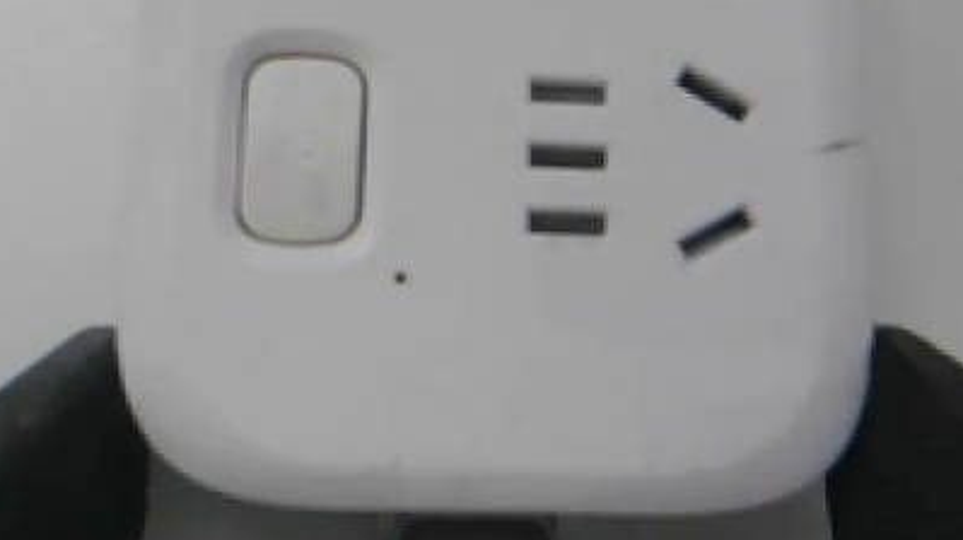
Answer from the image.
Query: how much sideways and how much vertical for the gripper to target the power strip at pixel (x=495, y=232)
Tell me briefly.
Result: 0.1 cm left and 2.6 cm up.
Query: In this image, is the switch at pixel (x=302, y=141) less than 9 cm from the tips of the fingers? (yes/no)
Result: yes
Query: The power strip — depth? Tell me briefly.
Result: Roughly 10.9 cm.
